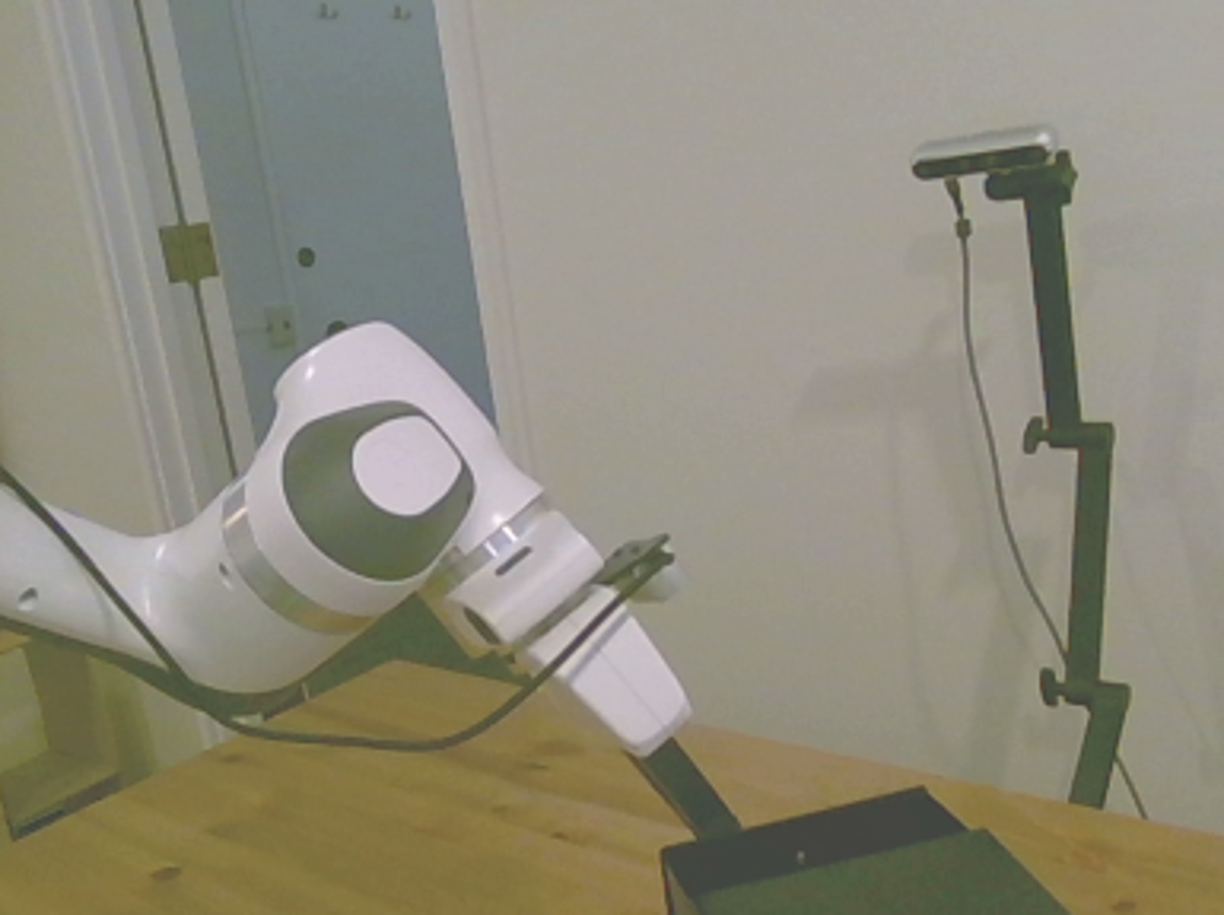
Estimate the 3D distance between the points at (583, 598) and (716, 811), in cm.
16.1
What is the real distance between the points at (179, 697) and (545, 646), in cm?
18.3
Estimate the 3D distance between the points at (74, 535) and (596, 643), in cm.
24.6
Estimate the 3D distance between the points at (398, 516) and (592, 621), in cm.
10.5
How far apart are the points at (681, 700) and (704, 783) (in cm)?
10.4
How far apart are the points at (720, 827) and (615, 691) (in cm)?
14.3
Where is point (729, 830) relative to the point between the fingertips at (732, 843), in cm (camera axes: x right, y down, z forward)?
-0.3, -0.9, -0.9
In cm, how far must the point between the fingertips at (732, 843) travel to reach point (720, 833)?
1.5
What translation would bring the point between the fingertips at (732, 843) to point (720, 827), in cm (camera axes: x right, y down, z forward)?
-0.8, -1.1, -1.1
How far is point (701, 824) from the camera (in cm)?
67.5
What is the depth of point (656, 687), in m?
0.585
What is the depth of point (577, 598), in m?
0.603
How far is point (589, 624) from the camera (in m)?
0.588
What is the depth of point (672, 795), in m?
0.669
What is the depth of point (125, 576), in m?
0.593
